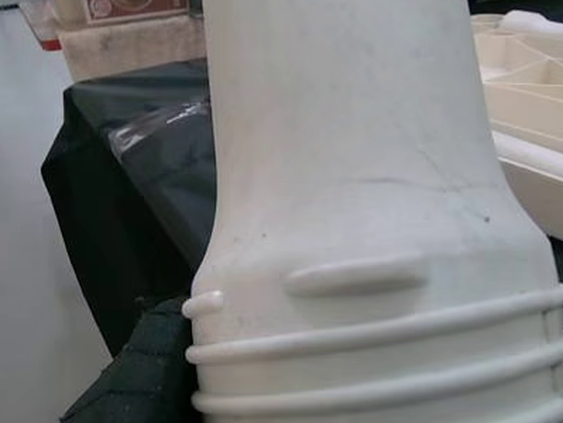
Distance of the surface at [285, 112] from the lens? I'd estimate 6.7 cm.
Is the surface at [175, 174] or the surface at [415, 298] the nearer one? The surface at [415, 298] is nearer the lens.
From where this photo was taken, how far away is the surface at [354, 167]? That's 6.4 cm.
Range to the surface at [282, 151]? 6.7 cm, roughly.
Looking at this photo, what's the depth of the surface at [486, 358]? Roughly 5.8 cm from the viewpoint.
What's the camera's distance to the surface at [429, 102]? Estimated at 6.8 cm.
